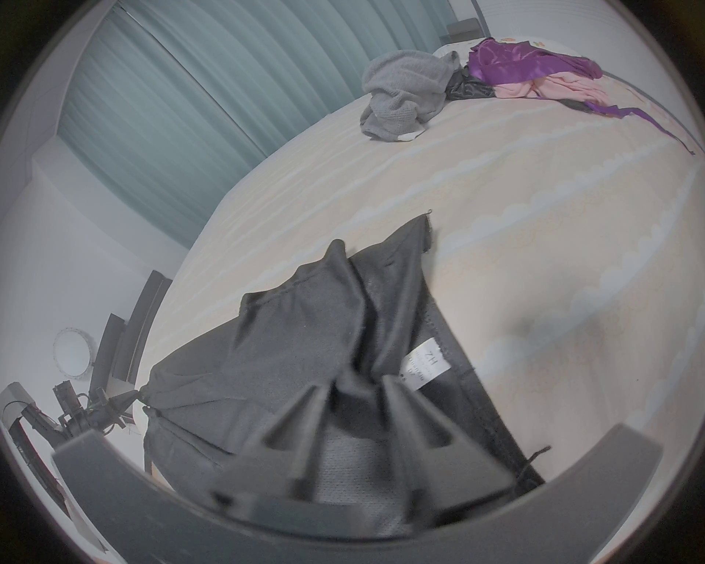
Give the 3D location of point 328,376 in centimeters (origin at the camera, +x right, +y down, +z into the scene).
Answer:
(-1.7, 6.6, 12.6)

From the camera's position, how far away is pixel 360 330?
0.417ft

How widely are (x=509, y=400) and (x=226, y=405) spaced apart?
0.841ft

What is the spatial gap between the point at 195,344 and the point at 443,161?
0.44 meters

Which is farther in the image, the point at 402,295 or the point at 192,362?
the point at 192,362

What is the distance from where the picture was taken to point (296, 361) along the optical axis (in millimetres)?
146

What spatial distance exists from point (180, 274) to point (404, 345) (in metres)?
0.93

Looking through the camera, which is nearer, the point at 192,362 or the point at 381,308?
the point at 381,308

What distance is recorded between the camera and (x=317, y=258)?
0.18m

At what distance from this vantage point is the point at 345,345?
0.13 m

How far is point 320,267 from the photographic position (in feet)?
0.60

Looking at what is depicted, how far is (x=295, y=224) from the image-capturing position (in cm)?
24.9

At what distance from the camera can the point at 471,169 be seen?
0.14m

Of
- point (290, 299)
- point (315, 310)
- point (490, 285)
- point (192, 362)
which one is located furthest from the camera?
point (192, 362)

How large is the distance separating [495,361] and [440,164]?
187 millimetres

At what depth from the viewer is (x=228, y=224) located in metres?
0.50

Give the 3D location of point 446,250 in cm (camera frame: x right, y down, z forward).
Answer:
(6.5, -2.2, 12.2)

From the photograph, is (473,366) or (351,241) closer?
(473,366)

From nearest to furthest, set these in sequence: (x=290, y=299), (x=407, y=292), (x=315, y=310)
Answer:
(x=407, y=292) < (x=315, y=310) < (x=290, y=299)

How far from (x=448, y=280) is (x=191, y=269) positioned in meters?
0.72

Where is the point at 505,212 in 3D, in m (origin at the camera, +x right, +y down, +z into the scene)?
(0.111, -0.051, 0.111)

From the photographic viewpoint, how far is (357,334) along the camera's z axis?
0.13m

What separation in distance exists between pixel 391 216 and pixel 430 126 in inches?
8.18
